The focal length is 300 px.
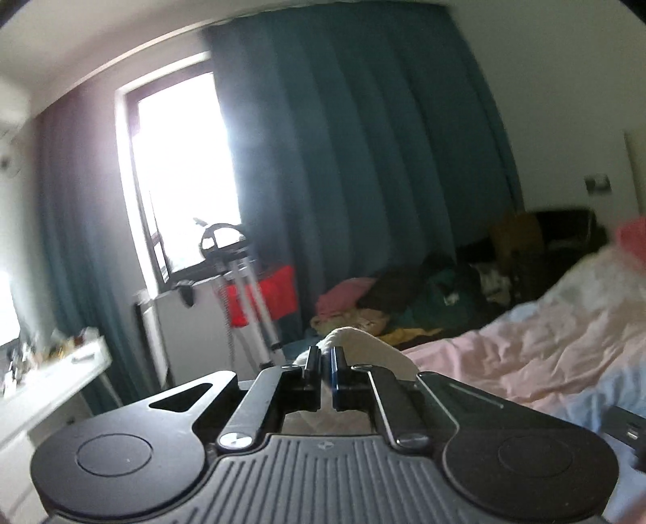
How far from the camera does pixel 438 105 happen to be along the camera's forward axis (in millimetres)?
1445

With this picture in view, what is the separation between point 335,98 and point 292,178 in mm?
511

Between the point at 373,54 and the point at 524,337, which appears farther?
the point at 373,54

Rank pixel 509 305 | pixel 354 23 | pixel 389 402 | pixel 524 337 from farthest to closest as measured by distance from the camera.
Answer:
pixel 354 23, pixel 509 305, pixel 524 337, pixel 389 402

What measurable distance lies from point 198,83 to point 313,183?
102.6 centimetres

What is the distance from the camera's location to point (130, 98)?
143.0 centimetres

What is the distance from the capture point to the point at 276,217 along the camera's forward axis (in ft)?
4.767

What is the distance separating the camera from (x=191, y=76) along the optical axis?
1.448 m

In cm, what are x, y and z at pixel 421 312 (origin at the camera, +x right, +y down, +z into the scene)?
(35.6, 12.1, 107.4)

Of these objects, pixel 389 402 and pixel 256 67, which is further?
pixel 256 67

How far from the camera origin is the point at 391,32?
136.0 centimetres

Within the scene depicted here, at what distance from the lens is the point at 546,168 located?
51.40 inches

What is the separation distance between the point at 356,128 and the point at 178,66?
4.111ft

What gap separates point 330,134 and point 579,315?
4.540 ft

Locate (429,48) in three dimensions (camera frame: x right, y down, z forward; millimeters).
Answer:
(650, -1438, 1377)

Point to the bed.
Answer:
[525, 355]

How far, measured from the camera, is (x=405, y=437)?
6.0cm

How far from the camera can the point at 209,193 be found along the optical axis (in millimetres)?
1577
